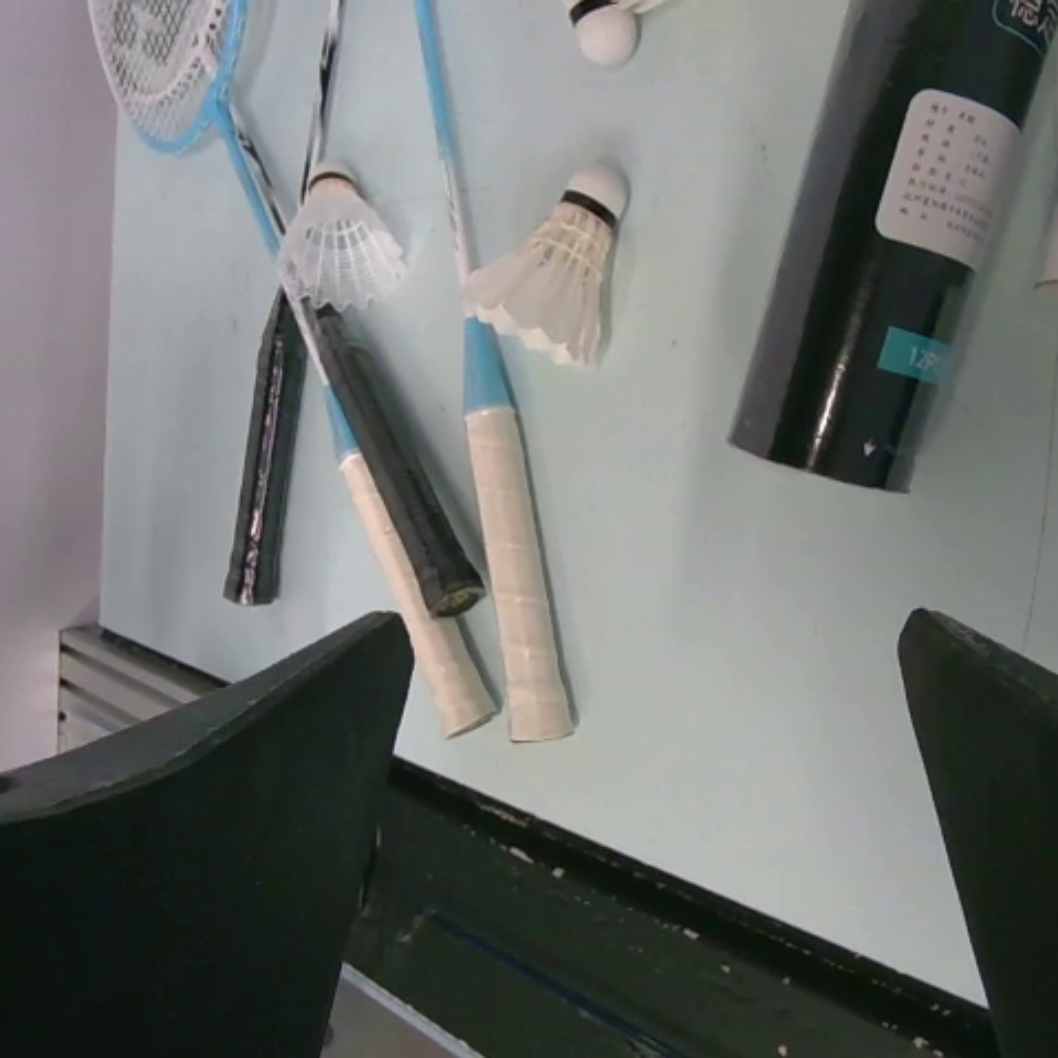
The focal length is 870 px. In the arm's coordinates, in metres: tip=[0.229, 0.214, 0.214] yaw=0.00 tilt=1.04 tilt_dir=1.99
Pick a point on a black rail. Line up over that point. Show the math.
Black rail: at (675, 948)
Where the gripper would land: (973, 587)
Error right in the image: about -0.134 m
Error up in the image: about -0.165 m
Image right, in the arm's axes = (cos(yaw), sin(yaw)) = (cos(0.00), sin(0.00)) = (1.000, 0.000)
Image up, in the arm's axes = (-sin(yaw), cos(yaw)) = (0.000, 1.000)
Move = error right * image right + error up * image up = -0.134 * (1.000, 0.000) + (-0.165) * (0.000, 1.000) = (-0.134, -0.165) m
Target = tip + move = (0.229, 0.214) + (-0.134, -0.165) = (0.095, 0.049) m
Length of the move = sqrt((-0.134)^2 + (-0.165)^2) = 0.213 m
Already lined up (within 0.02 m)? 0.213 >= 0.02, so no
